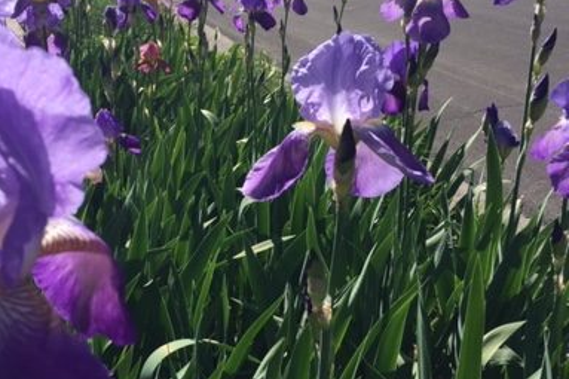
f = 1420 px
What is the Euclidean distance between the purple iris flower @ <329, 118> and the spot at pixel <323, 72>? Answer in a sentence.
They're about 2.7 cm apart.
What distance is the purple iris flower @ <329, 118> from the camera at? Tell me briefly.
Depth: 83.0 cm.
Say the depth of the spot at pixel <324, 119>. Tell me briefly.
Roughly 83.1 cm.
